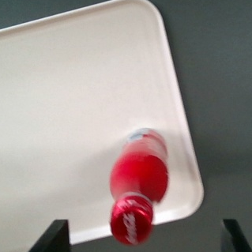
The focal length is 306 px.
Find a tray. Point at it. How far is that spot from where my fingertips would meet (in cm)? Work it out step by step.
Where the fingertips would meet: at (141, 229), depth ≈ 15.5 cm
Tray: at (46, 115), depth ≈ 35.7 cm
Forward = object depth − fingertip depth = 35.7 − 15.5 = 20.2 cm
Right of the fingertips ≈ -12.4 cm
Down from the fingertips ≈ -6.4 cm
Total distance = √(forward² + right² + down²) = √(20.2² + (-12.4)² + (-6.4)²) = 24.6 cm
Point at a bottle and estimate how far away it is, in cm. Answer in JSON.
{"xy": [137, 186], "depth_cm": 22.7}
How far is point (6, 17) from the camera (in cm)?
34.0
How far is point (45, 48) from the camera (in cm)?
34.5
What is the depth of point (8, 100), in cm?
35.3
